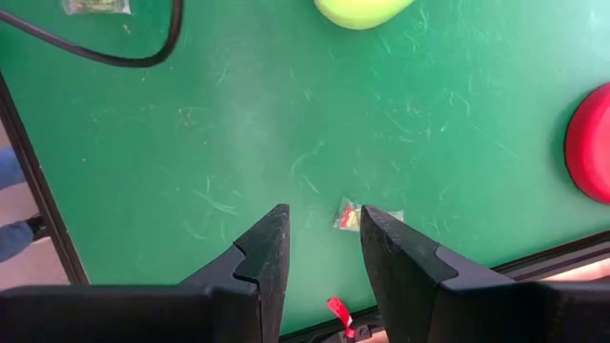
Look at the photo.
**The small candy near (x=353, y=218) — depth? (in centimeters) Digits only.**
34.8

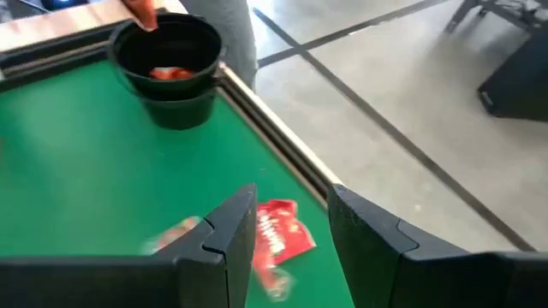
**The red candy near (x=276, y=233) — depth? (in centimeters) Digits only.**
35.1

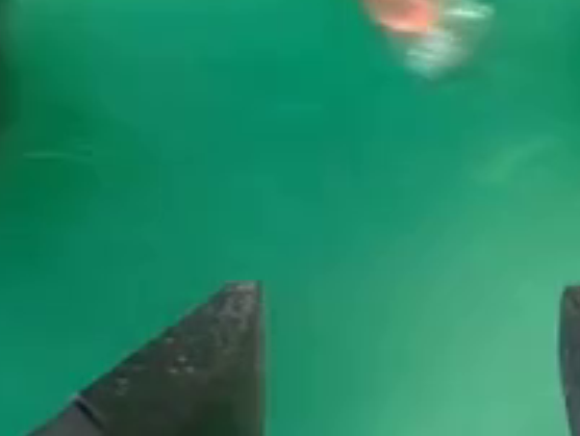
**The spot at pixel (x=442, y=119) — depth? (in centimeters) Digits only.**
39.6

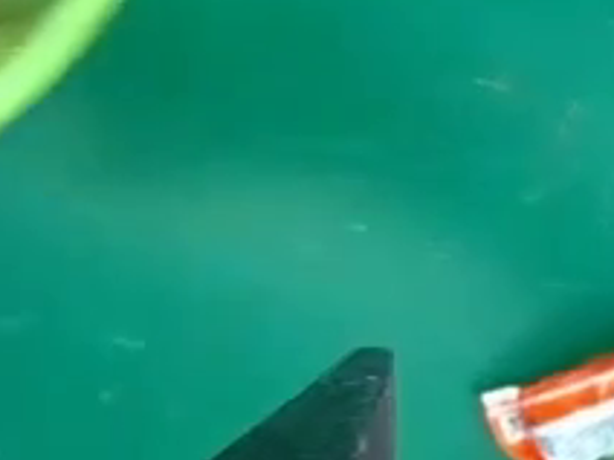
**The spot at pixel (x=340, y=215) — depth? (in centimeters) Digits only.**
26.4

